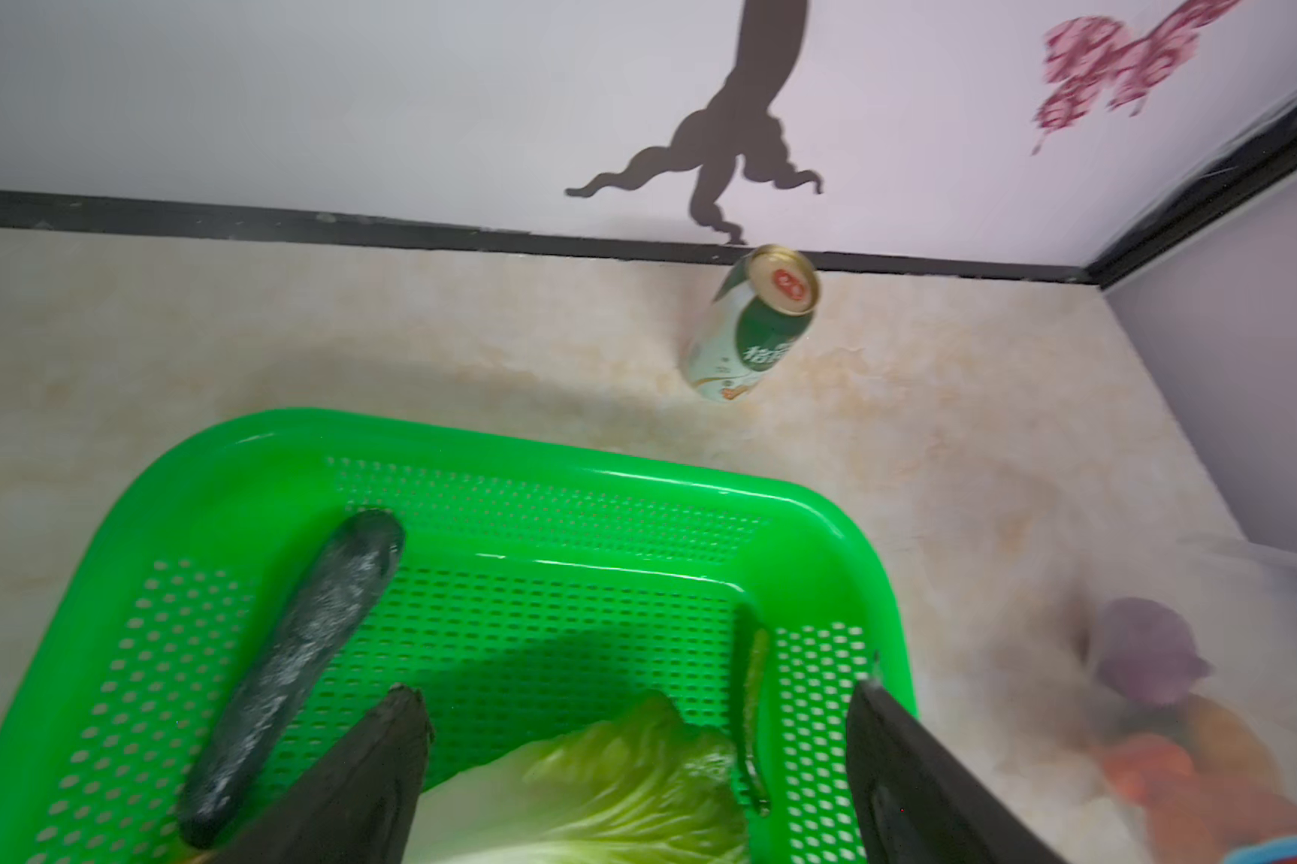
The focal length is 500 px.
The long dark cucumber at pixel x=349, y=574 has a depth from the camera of 26.2 cm.
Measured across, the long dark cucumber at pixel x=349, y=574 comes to 3.0 cm.
